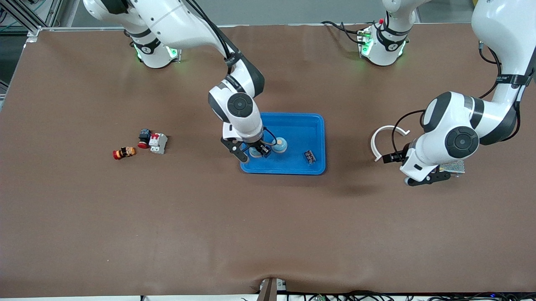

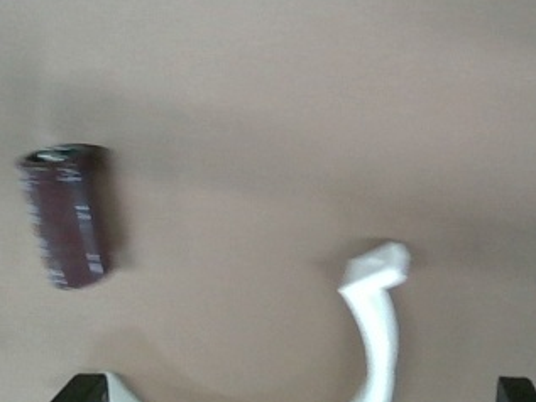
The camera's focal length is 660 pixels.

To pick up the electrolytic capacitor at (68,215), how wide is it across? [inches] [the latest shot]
1.4 inches.
